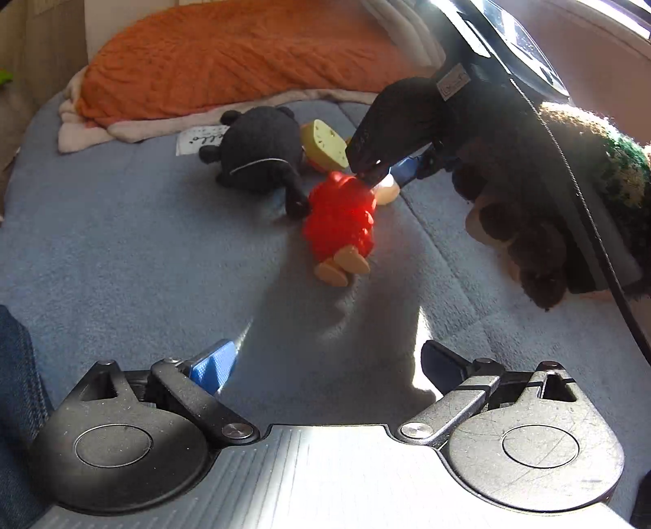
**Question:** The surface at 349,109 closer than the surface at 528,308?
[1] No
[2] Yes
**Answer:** [1] No

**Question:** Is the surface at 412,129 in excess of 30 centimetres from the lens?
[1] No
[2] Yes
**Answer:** [1] No

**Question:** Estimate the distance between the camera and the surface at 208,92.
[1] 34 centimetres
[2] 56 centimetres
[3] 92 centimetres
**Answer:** [1] 34 centimetres

